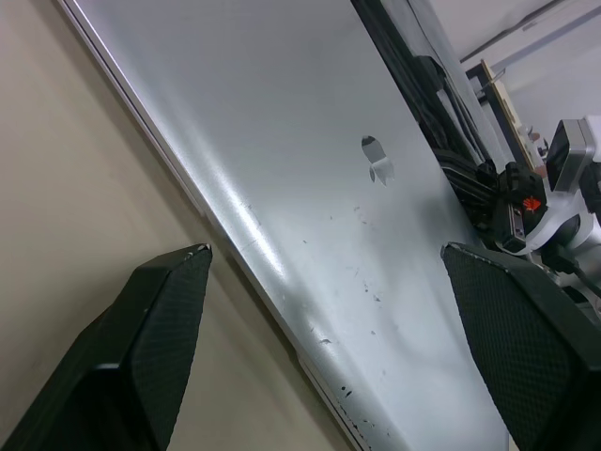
In this photo, of the point at (324, 412) and the point at (489, 272), the more distant one is the point at (324, 412).
The point at (52, 228) lies at roughly 7.8 centimeters from the camera.
The z-distance from the camera to the point at (256, 255) is 10.8 centimeters.
Checking the point at (349, 179) against the point at (222, 284), the farther from the camera turns out to be the point at (349, 179).
Looking through the camera, the point at (161, 109) is about 9.9 centimeters away.
From the point at (349, 179) to the point at (489, 272) it is 8.2 centimeters.
